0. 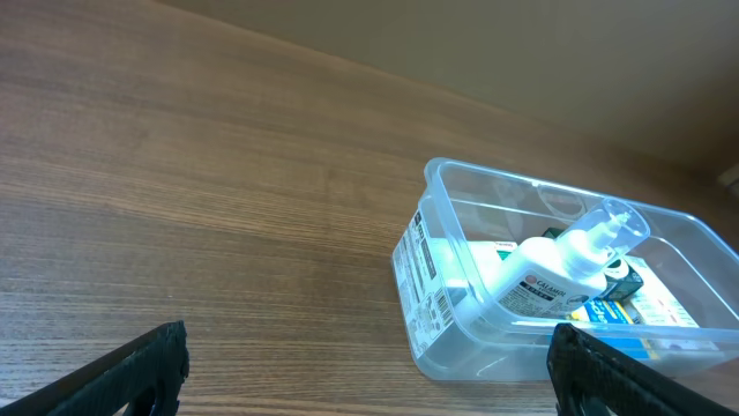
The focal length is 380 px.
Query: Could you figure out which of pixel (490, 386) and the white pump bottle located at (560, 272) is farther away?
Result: pixel (490, 386)
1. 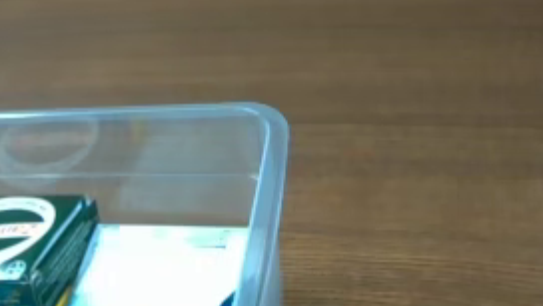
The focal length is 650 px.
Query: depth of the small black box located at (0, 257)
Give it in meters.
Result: 0.266 meters
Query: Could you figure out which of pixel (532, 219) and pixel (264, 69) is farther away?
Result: pixel (264, 69)
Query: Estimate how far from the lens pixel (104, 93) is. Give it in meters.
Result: 0.496 meters
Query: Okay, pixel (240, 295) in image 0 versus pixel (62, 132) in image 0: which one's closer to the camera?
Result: pixel (240, 295) in image 0
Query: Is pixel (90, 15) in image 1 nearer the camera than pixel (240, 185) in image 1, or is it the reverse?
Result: pixel (240, 185) in image 1
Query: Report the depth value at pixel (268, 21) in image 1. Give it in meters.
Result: 0.558 meters
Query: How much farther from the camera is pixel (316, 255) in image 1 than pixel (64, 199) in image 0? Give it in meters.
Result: 0.080 meters
